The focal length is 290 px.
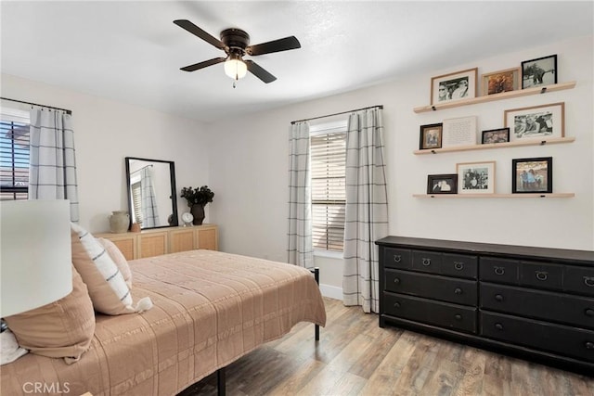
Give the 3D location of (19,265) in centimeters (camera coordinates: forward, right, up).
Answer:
(72, -69, -17)

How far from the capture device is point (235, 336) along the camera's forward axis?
182 centimetres

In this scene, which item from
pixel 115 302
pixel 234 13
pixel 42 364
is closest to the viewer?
pixel 42 364

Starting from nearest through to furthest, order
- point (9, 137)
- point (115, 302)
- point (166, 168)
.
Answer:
point (115, 302), point (9, 137), point (166, 168)

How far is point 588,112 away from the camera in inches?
92.2

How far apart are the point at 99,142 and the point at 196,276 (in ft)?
8.85

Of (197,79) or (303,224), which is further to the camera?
(303,224)

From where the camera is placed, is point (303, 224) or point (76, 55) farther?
point (303, 224)

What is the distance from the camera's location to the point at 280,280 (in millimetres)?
2219

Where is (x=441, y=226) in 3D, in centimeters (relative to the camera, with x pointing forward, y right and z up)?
(298, 149, -30)

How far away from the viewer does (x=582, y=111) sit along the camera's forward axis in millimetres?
2363

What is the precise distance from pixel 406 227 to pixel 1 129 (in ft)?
14.6

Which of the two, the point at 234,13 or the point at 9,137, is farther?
the point at 9,137

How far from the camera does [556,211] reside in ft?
8.04

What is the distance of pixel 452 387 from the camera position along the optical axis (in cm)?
196

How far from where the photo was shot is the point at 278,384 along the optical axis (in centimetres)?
201

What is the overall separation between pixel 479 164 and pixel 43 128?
14.9 feet

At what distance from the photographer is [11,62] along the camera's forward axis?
2723mm

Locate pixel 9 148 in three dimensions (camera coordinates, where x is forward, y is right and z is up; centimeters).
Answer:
(308, -306, 52)

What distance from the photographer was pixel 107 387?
4.08ft

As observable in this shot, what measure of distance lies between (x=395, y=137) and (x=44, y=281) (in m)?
3.19

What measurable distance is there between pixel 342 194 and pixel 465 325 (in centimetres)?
194

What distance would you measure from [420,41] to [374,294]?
2.54 meters
